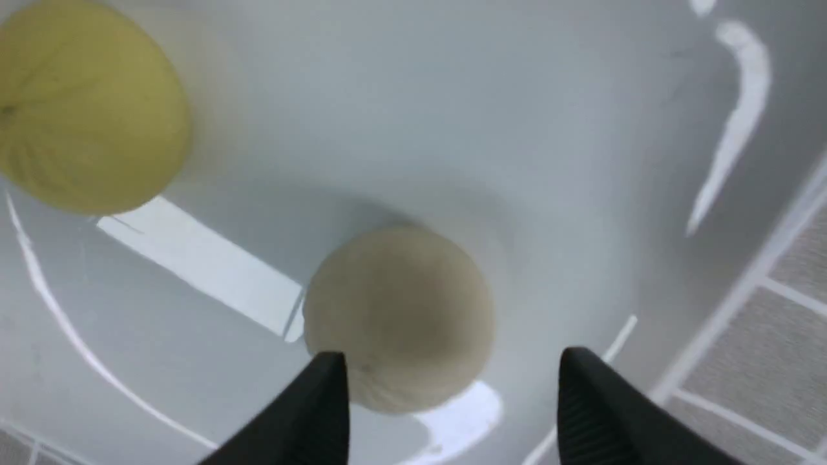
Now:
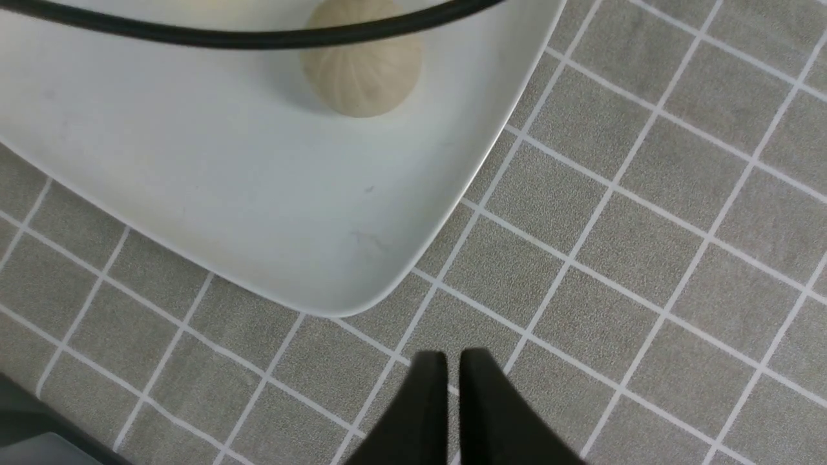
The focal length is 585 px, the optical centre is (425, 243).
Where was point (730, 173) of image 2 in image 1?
out of view
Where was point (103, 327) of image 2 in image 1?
out of view
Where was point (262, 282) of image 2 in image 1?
out of view
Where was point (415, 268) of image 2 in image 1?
out of view
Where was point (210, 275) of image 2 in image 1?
out of view
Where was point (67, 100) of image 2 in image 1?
[29, 315]
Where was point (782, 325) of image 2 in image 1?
out of view
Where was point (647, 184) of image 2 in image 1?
out of view
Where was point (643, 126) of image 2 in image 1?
out of view
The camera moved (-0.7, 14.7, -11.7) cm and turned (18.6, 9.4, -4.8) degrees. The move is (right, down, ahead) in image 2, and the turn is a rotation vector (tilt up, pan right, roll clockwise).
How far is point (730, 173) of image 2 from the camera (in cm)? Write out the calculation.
Same point in image 1: out of view, so can't triangulate
Estimated depth ≈ 27.4 cm
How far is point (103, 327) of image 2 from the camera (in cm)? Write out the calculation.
Same point in image 1: out of view, so can't triangulate
Estimated depth ≈ 29.5 cm
